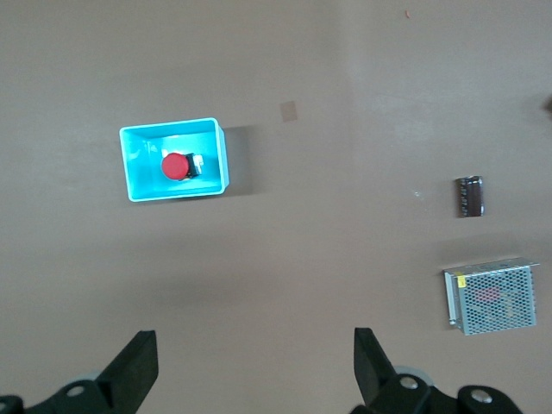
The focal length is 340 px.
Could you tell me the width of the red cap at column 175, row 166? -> approximately 39 mm
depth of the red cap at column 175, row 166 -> approximately 472 mm
